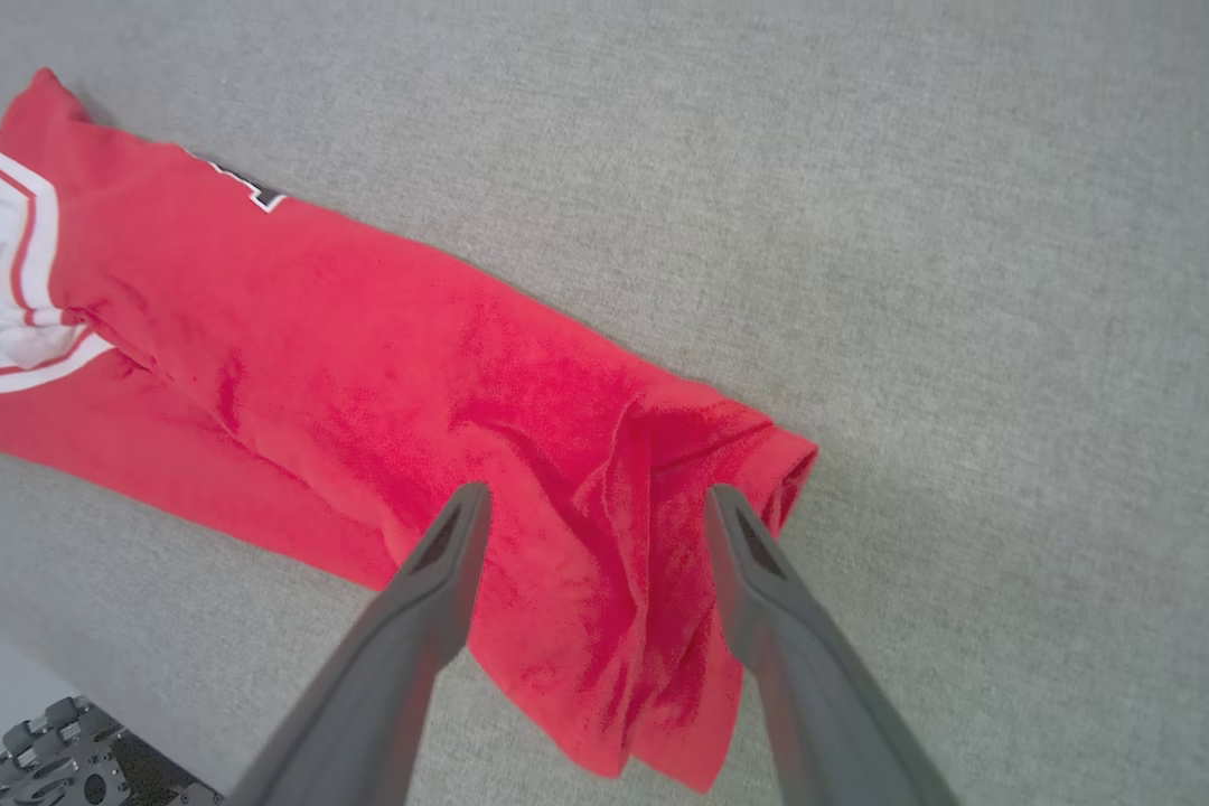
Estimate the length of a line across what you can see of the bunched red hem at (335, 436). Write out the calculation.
Real span: about 12.9 cm
Endpoints: (277, 552), (431, 248)
Span in the image = sqrt((431 - 277)^2 + (552 - 248)^2) = 341 px
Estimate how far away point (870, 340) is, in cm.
18.2
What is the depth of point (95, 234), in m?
0.224
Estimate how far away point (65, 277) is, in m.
0.220
